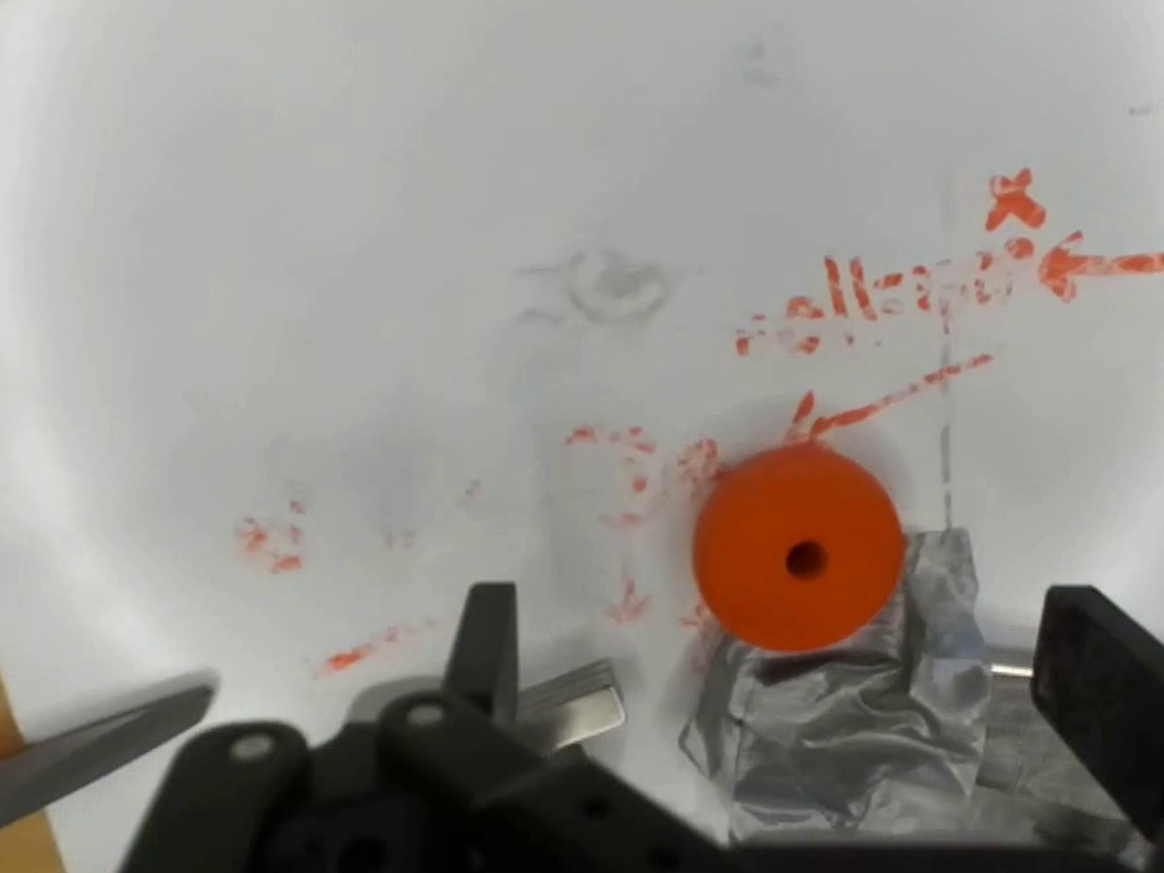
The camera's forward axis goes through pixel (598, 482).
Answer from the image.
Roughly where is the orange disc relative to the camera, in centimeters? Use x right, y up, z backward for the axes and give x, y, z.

[3.6, -0.9, -17.1]

